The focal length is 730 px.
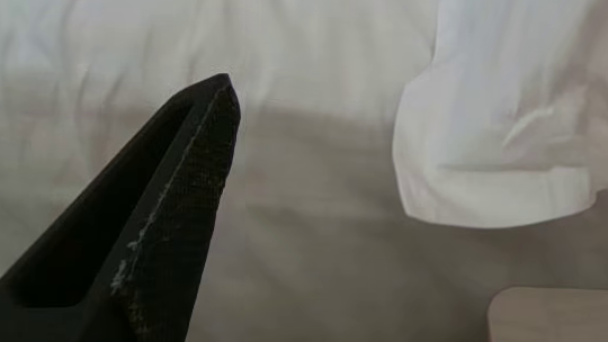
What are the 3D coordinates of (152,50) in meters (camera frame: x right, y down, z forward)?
(-0.069, -0.058, 0.363)

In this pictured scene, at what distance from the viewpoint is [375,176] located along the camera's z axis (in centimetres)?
37.1

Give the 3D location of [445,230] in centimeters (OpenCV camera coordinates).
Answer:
(7.6, 3.2, 38.7)

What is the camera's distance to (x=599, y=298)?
33.9 cm

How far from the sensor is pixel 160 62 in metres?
0.362

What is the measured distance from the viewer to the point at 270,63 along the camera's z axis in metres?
0.361

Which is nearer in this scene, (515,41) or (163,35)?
(515,41)

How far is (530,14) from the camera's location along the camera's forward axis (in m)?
0.302

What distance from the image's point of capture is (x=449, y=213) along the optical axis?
0.286 m

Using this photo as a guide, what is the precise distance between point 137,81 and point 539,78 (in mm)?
187

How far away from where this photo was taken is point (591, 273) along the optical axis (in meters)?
0.390

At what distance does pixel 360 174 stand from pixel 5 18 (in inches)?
7.19

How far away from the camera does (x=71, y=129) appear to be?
369 millimetres

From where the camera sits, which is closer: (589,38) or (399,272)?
(589,38)

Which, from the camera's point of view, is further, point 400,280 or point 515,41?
point 400,280

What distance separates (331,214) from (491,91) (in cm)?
12.2

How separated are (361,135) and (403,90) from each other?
30 mm

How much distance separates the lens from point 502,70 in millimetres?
298

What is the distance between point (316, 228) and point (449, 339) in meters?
0.119

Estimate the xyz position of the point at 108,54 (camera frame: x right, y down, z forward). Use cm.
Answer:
(-8.9, -5.5, 36.3)

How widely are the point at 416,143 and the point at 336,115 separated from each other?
5.9 centimetres
